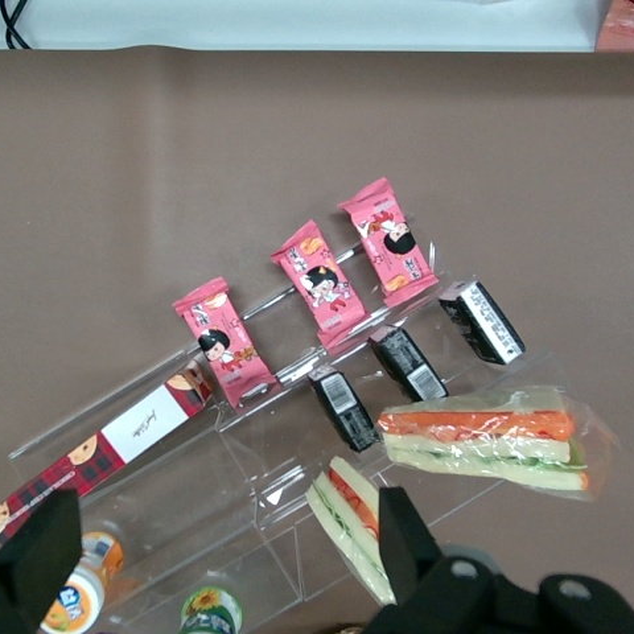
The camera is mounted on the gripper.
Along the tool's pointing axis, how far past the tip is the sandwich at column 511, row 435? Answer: Around 18.8 cm to go.
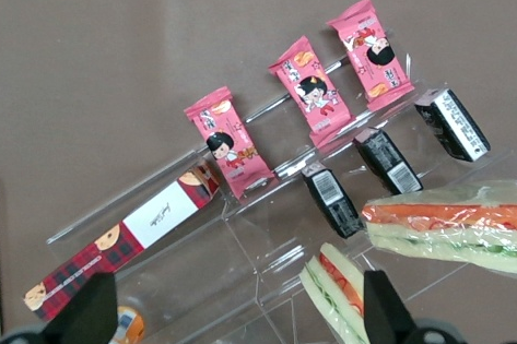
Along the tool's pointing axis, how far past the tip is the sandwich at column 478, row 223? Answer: Around 16.9 cm to go.
